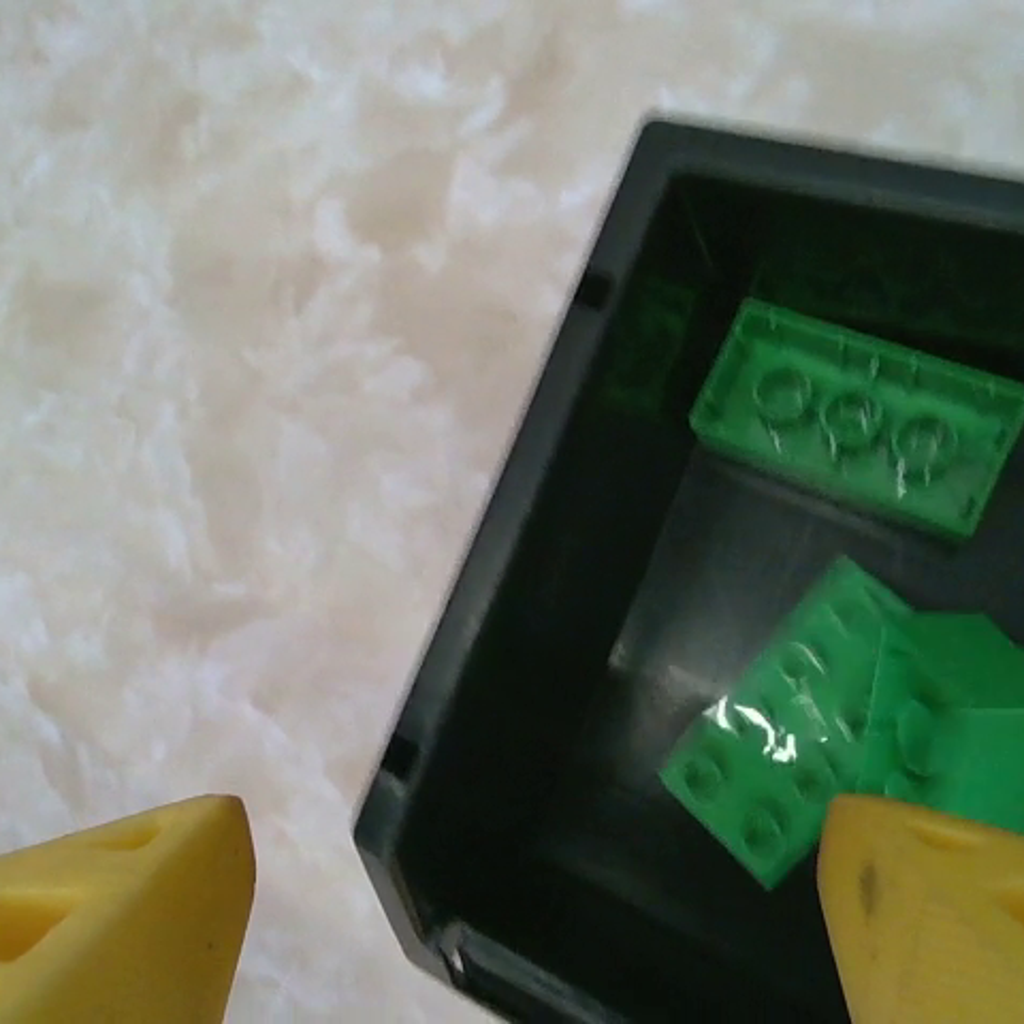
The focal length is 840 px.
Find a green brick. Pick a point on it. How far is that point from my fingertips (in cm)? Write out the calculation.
Where the fingertips would meet: pixel (537, 838), depth ≈ 9.3 cm
Green brick: pixel (899, 432), depth ≈ 18.0 cm
Forward = object depth - fingertip depth = 18.0 - 9.3 = 8.7 cm
Right of the fingertips ≈ 7.9 cm
Down from the fingertips ≈ -5.5 cm
Total distance = √(forward² + right² + down²) = √(8.7² + 7.9² + (-5.5)²) = 13.0 cm
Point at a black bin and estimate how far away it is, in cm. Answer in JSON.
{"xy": [638, 564], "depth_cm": 20.9}
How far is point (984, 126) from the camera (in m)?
0.206
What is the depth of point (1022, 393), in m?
0.170
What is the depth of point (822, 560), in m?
0.200
